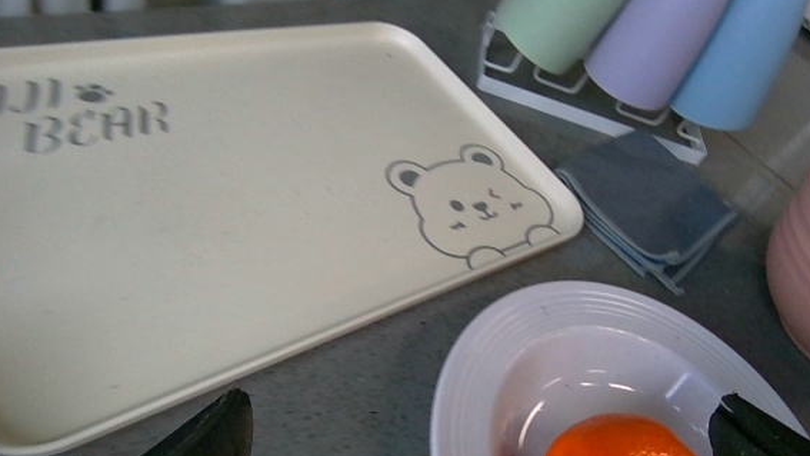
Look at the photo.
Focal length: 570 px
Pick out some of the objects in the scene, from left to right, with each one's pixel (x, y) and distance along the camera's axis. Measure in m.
white cup rack: [573, 97], 0.518 m
gray folded cloth: [640, 199], 0.440 m

